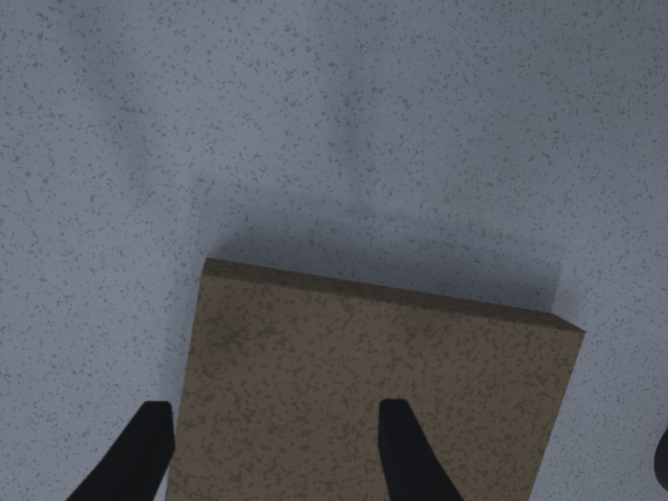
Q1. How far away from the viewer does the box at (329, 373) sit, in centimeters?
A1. 17.3 cm

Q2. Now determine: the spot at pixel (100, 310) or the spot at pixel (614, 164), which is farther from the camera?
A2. the spot at pixel (614, 164)

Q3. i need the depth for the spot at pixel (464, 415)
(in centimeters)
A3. 19.0 cm

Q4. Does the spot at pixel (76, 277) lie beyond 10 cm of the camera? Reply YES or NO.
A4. YES

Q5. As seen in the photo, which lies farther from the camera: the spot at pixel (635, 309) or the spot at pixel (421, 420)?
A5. the spot at pixel (635, 309)

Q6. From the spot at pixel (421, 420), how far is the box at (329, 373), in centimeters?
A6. 4.5 cm

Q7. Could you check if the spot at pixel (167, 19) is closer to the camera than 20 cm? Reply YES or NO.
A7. YES

